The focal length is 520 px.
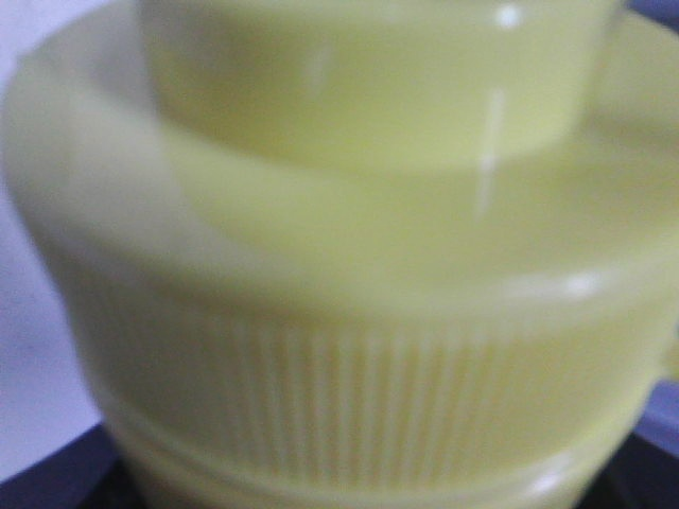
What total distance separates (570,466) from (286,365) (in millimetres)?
65

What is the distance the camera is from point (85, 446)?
67 mm

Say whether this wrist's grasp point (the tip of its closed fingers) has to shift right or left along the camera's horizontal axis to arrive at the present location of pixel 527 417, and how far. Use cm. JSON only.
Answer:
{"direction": "right", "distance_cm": 4.5}

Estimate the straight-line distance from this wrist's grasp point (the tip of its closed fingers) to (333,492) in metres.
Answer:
0.050

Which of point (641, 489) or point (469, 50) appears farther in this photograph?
point (469, 50)

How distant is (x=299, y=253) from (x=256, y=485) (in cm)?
16.5

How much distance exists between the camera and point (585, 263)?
21.5cm

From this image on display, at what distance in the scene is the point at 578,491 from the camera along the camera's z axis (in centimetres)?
6.3

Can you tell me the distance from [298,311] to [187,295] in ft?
0.407

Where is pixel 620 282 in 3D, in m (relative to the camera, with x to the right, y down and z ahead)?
(0.119, 0.017, 0.221)

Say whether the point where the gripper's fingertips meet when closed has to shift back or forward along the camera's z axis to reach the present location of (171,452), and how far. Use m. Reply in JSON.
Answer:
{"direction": "back", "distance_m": 0.031}

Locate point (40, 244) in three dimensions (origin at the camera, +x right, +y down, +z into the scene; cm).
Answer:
(-13.1, 0.1, 23.4)

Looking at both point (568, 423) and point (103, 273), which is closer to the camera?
point (568, 423)

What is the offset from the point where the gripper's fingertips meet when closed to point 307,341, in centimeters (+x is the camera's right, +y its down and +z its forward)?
(-1.0, -0.9, 0.5)

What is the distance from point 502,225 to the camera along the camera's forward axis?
224 millimetres

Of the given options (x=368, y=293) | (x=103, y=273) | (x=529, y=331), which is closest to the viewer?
(x=529, y=331)

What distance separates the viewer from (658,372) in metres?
0.198

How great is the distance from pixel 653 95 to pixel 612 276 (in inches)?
6.78

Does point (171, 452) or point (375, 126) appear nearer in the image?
point (171, 452)

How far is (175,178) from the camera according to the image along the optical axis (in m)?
0.286

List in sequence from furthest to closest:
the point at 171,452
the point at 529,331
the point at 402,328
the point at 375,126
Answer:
the point at 375,126 > the point at 529,331 > the point at 402,328 > the point at 171,452

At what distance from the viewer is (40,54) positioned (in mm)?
242

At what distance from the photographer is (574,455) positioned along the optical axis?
11.1cm

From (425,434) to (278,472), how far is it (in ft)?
0.095

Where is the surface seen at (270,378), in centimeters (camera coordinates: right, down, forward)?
(-1.2, 2.5, 9.7)

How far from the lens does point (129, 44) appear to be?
0.309 metres
